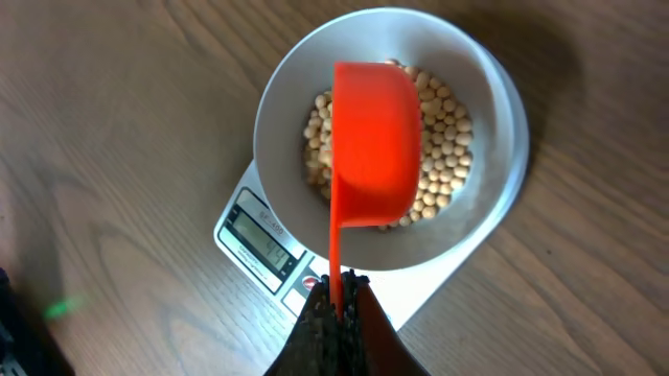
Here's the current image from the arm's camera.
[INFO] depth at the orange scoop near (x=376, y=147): 10.0 centimetres
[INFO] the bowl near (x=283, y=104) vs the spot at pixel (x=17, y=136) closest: the bowl near (x=283, y=104)
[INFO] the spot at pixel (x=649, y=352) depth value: 19.0 centimetres
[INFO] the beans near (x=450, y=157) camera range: 17.6 centimetres
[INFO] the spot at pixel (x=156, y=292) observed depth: 32.0 centimetres
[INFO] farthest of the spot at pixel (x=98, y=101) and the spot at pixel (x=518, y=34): the spot at pixel (x=98, y=101)
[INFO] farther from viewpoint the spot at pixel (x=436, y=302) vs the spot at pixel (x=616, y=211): the spot at pixel (x=436, y=302)
